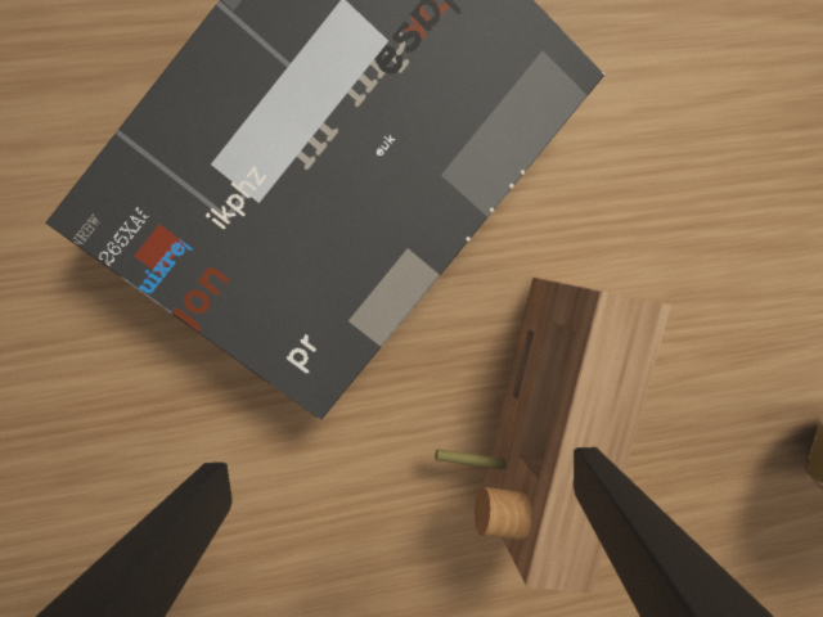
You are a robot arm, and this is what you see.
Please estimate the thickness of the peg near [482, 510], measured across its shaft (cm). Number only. 1.8
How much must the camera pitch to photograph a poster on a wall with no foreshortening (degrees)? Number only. 79
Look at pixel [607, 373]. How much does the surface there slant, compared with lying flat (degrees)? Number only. 0
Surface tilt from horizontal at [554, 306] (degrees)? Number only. 90
